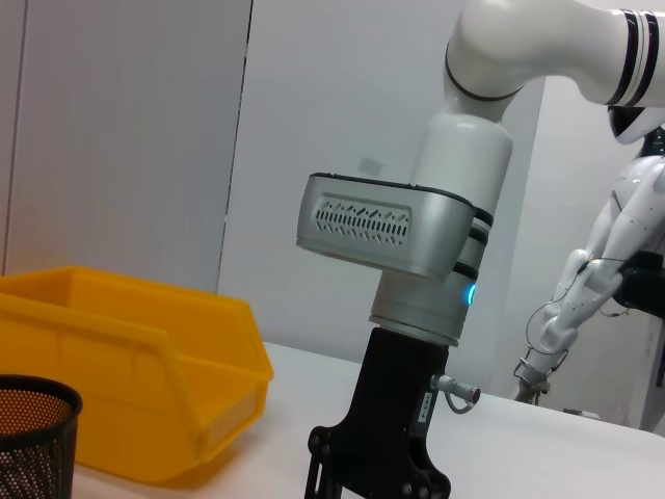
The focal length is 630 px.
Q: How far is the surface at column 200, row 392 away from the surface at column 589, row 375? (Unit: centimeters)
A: Approx. 220.7cm
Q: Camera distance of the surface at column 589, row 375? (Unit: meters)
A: Approx. 2.434m
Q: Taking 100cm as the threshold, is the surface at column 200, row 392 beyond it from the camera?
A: No
